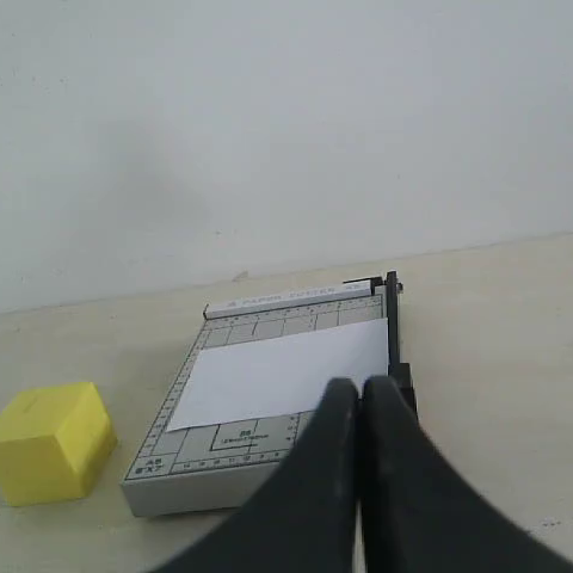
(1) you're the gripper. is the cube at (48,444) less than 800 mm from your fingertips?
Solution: yes
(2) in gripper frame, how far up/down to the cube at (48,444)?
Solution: down: 187 mm
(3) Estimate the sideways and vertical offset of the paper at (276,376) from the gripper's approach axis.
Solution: left: 63 mm, down: 171 mm
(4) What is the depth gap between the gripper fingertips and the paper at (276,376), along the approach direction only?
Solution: 294 mm
